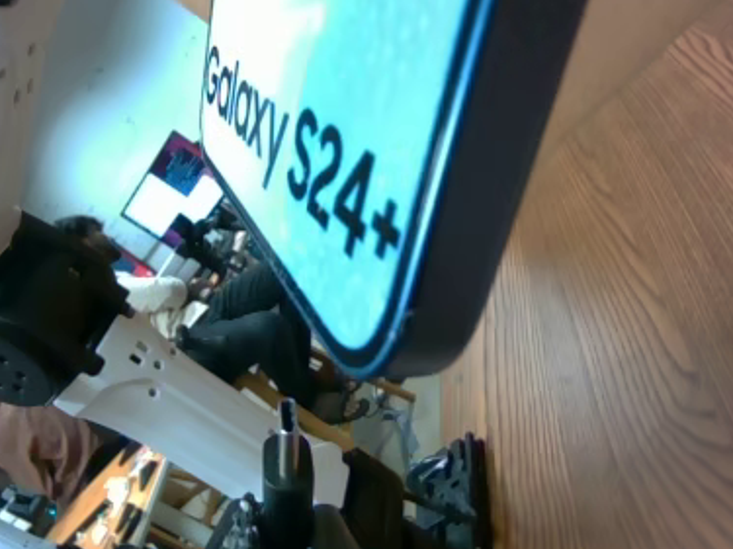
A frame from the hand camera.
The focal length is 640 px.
[request] Where do I need to move, side to side and up and down, to be pointing at the phone?
[reply] 1 cm to the right, then 7 cm up
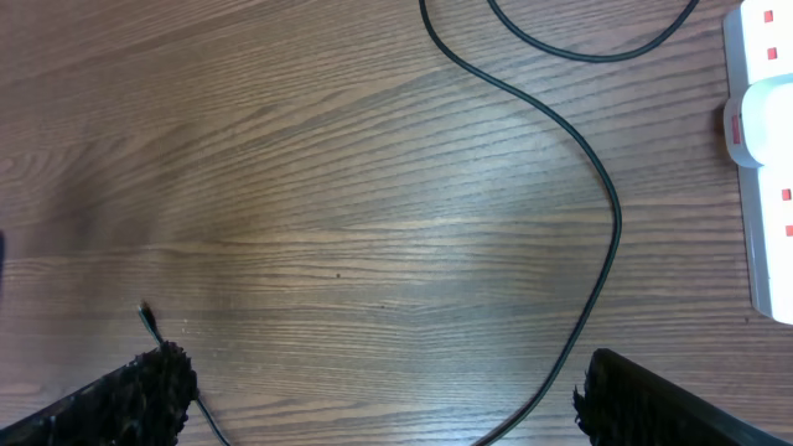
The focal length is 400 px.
[request] Where do I need to move, side to side and up and down, to be pointing at the power strip?
[reply] 22 cm to the right, then 8 cm up
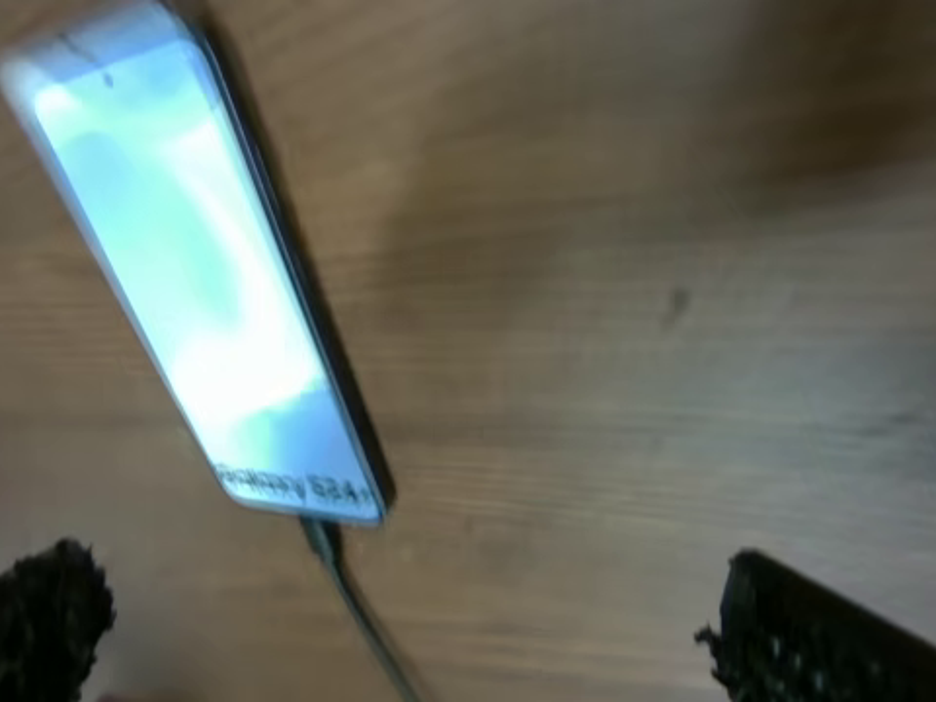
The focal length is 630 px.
[request] Where do I need to move, side to side and up and down, to be pointing at the phone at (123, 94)?
[reply] 8 cm to the left, then 6 cm up
